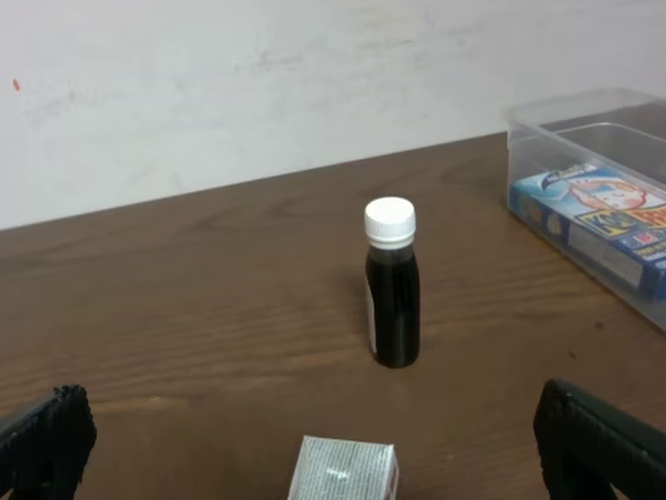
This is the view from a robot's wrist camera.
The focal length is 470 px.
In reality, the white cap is 30 millimeters wide.
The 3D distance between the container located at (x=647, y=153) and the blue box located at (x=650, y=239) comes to 145 millimeters.
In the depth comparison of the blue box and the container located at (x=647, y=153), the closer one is the blue box.
